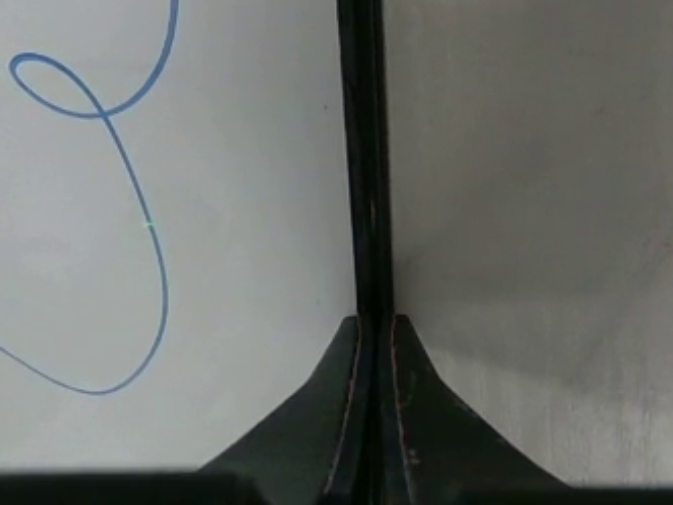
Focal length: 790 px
What is the depth value of the spot at (73, 205) in cm? Answer in a sentence.
Answer:
It's roughly 18.0 cm from the lens.
Say the depth of the spot at (236, 404). In cm, please. Answer in a sentence.
Answer:
The camera is 18.1 cm from the spot at (236, 404).
Measure the spot at (272, 76) to the spot at (497, 7), straight line. In cm, please. Tell me briefly.
Answer:
Around 4.2 cm, point to point.
What's the spatial distance between the spot at (73, 205) and the spot at (219, 426) in cm? Tell me briefly.
Answer:
Estimated: 6.1 cm.
camera distance: the spot at (219, 426) less than the spot at (534, 315)? Reply YES or NO.
Answer:
NO
The spot at (272, 76) vs the spot at (497, 7): how much deeper into the scene is the first in cm? Tell me briefly.
Answer:
Estimated 2.1 cm.
